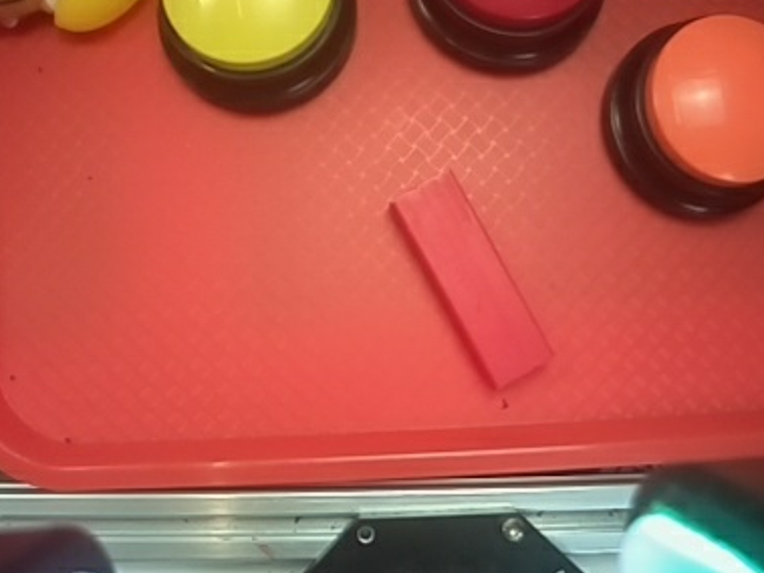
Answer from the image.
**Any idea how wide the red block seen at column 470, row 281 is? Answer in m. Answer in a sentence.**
The width across the red block seen at column 470, row 281 works out to 0.029 meters.

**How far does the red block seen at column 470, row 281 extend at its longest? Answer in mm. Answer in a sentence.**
From one end to the other, the red block seen at column 470, row 281 is roughly 91 millimeters.

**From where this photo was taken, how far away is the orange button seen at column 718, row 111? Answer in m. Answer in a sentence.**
In this image, the depth of the orange button seen at column 718, row 111 is roughly 0.258 meters.

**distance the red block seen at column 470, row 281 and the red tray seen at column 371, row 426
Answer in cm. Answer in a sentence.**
distance from the red block seen at column 470, row 281 to the red tray seen at column 371, row 426 is roughly 7.5 centimeters

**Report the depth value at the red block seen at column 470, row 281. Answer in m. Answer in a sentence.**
From the lens, the red block seen at column 470, row 281 is about 0.277 meters away.

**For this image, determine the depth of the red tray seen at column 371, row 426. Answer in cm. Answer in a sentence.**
From the viewpoint of this photo, the red tray seen at column 371, row 426 is 28.8 centimeters away.

